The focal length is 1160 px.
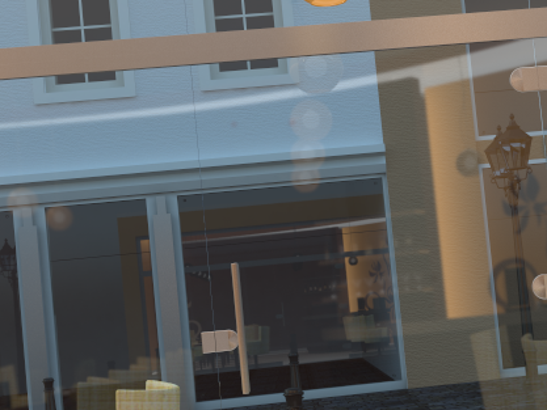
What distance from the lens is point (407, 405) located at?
538 cm

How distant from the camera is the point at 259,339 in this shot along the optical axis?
5421mm

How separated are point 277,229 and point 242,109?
1.94ft

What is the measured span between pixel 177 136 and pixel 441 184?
125 cm

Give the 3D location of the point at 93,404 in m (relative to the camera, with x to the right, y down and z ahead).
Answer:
(-0.81, 0.91, 5.41)

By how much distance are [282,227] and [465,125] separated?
39.1 inches

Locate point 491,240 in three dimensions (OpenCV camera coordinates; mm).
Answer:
(1031, 167, 5444)

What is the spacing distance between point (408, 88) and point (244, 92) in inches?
30.5

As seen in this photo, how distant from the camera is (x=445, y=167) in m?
5.48

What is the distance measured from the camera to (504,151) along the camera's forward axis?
548 centimetres

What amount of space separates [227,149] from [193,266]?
566 millimetres

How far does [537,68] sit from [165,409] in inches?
93.4

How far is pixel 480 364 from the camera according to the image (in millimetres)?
5388

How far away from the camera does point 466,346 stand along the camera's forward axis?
540cm

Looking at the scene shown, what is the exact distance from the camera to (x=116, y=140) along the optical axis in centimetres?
552

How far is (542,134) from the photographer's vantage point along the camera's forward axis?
5.49 metres

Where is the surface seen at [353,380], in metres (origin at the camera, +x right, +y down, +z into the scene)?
(0.37, 0.82, 5.39)

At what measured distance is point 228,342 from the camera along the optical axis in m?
5.42
